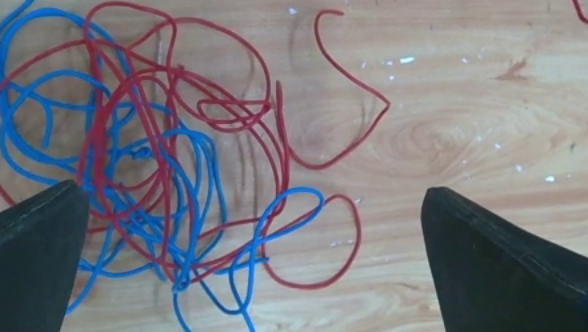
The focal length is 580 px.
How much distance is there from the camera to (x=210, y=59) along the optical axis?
10.34 inches

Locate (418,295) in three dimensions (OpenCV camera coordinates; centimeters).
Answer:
(6.8, 7.1, 32.8)

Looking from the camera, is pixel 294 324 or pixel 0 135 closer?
pixel 0 135

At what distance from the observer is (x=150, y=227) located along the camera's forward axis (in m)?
0.26

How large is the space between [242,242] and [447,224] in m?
0.16

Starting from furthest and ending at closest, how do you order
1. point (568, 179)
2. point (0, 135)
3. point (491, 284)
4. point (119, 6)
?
point (568, 179), point (119, 6), point (0, 135), point (491, 284)

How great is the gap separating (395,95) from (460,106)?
0.04 meters

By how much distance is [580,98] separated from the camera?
1.189 ft

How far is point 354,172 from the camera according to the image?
0.30m

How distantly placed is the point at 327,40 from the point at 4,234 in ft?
0.69

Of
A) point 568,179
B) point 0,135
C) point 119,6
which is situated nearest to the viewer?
point 0,135

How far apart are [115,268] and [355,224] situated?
0.12 metres

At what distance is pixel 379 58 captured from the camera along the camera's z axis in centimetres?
30.0

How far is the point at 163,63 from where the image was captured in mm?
254

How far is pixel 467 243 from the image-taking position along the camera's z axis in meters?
0.12

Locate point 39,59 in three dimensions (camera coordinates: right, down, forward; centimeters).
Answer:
(-10.7, -4.5, 23.2)

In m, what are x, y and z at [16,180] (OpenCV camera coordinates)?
(-0.116, 0.006, 0.235)

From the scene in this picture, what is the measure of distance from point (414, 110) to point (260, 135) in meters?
0.09

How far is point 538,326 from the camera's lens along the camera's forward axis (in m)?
0.09

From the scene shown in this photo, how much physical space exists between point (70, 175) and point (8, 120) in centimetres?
3.4

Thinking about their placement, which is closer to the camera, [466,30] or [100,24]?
[100,24]

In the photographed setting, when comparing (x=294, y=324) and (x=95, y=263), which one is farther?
(x=294, y=324)

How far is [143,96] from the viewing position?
0.823ft
